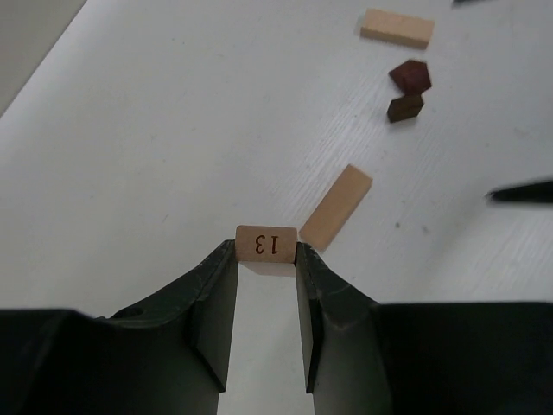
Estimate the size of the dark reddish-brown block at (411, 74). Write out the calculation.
Actual size ~ 3.7 cm
Edge pixels: (404, 63), (423, 92)
Apparent size = sqrt((423 - 404)**2 + (92 - 63)**2) = 35 px
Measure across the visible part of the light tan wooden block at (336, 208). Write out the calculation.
Actual size ~ 3.1 cm
Edge pixels: (323, 199), (348, 217)
Apparent size = sqrt((348 - 323)**2 + (217 - 199)**2) = 31 px
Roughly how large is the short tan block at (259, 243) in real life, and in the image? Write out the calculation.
Actual size ~ 2.5 cm
Edge pixels: (235, 243), (295, 245)
Apparent size = sqrt((295 - 235)**2 + (245 - 243)**2) = 60 px
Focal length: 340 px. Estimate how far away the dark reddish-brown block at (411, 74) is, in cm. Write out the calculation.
Distance from the camera = focal length * actual size / apparent size = 340 * 3.7 / 35 = 35.9 cm
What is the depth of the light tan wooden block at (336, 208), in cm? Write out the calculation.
Distance from the camera = focal length * actual size / apparent size = 340 * 3.1 / 31 = 34.0 cm
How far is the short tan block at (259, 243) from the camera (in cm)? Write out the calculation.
Distance from the camera = focal length * actual size / apparent size = 340 * 2.5 / 60 = 14.2 cm
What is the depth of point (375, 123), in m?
0.364
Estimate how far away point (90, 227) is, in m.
0.393
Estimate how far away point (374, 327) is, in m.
0.033
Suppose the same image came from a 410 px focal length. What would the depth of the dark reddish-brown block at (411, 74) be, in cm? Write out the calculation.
Distance from the camera = focal length * actual size / apparent size = 410 * 3.7 / 35 = 43.3 cm
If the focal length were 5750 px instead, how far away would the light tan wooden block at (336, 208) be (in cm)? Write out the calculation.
Distance from the camera = focal length * actual size / apparent size = 5750 * 3.1 / 31 = 575.0 cm
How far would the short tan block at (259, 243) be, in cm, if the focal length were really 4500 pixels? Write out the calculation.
Distance from the camera = focal length * actual size / apparent size = 4500 * 2.5 / 60 = 187.5 cm
